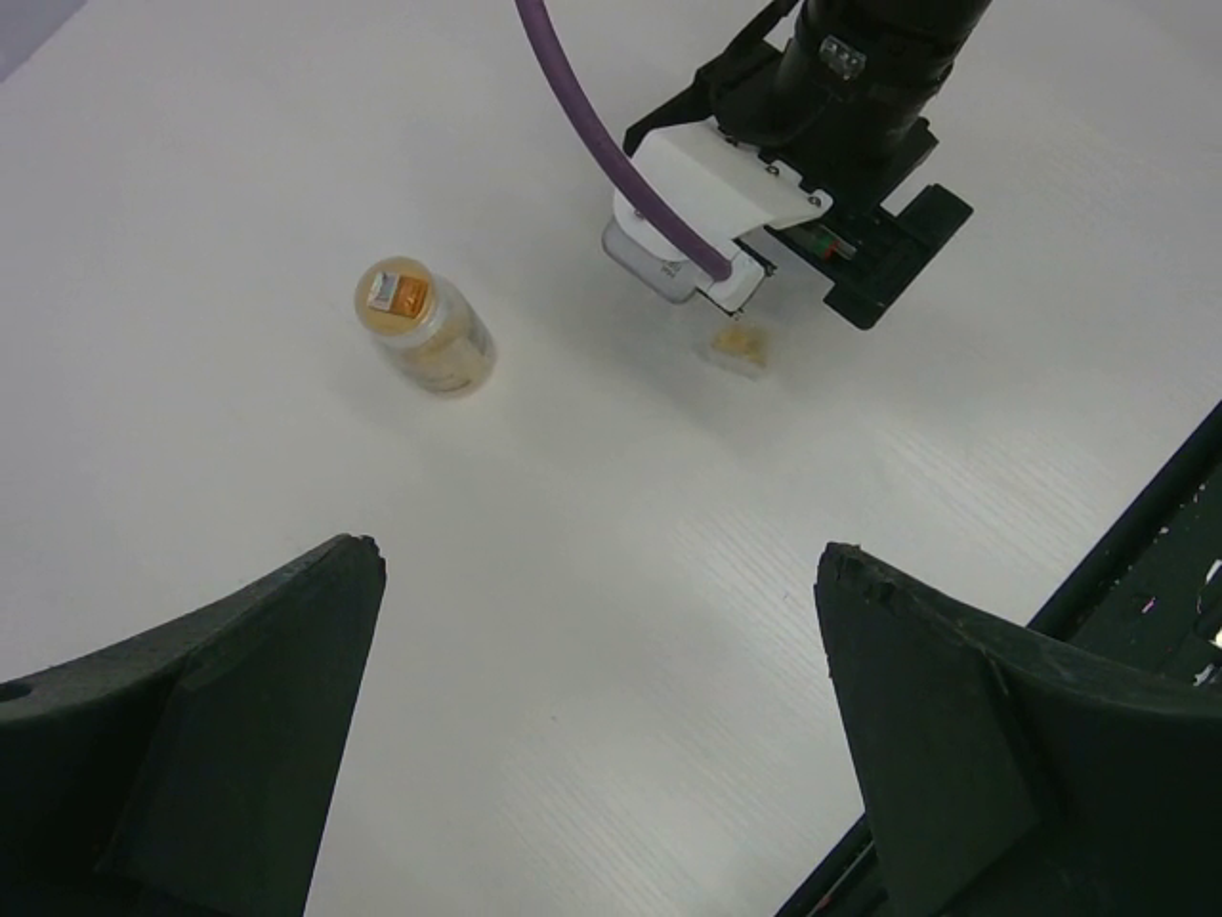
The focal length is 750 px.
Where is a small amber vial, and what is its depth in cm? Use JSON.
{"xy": [413, 310], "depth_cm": 34.2}
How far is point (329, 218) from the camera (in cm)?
45.7
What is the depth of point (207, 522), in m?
0.432
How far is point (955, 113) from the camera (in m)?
0.432
